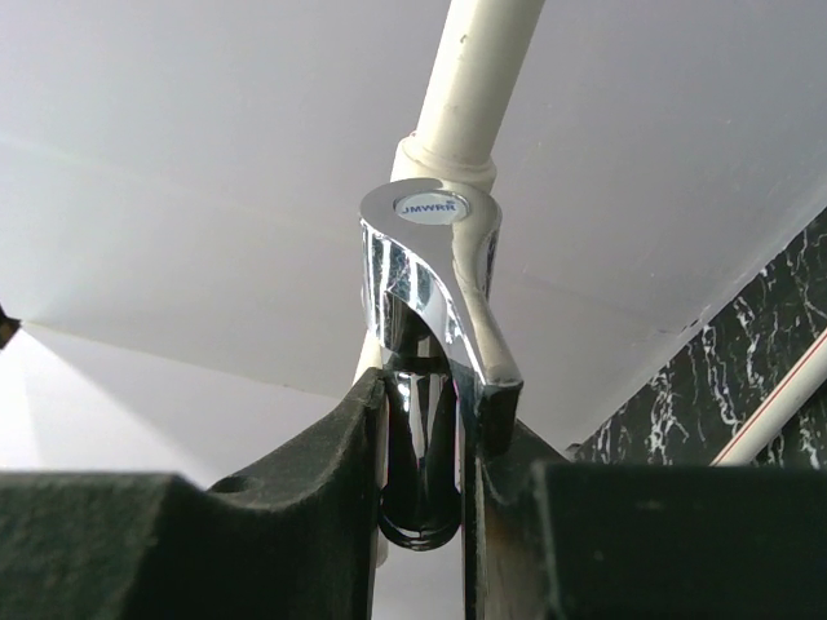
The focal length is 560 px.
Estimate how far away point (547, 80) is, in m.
0.51
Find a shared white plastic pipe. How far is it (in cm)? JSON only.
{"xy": [443, 151], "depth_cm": 16.3}
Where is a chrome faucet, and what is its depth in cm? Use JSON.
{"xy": [428, 216], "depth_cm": 11.2}
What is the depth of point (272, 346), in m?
0.87
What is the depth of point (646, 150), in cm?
54.2
